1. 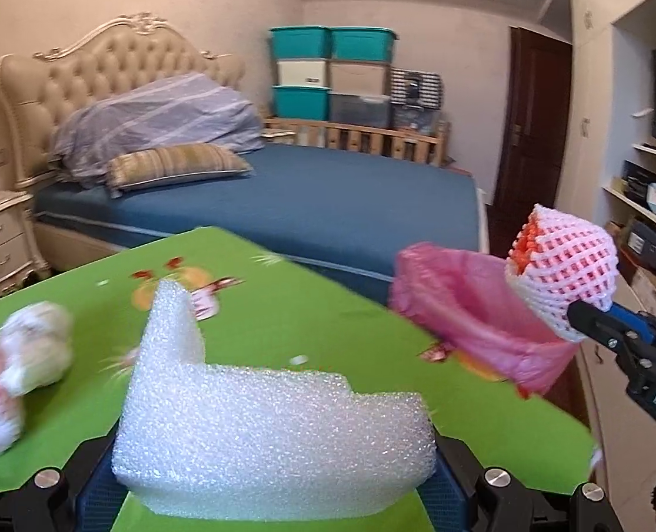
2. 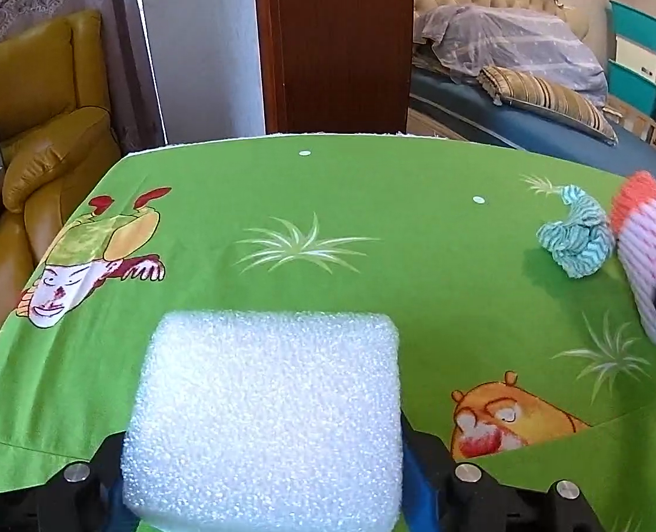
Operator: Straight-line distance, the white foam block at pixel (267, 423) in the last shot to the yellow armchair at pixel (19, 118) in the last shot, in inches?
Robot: 56.2 inches
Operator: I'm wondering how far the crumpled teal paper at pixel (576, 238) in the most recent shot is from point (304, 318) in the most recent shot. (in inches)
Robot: 7.7 inches
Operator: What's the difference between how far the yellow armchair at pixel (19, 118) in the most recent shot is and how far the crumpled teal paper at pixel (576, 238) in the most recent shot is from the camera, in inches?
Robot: 26.0 inches
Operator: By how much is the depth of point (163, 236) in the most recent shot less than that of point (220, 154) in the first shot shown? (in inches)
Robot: 46.2 inches
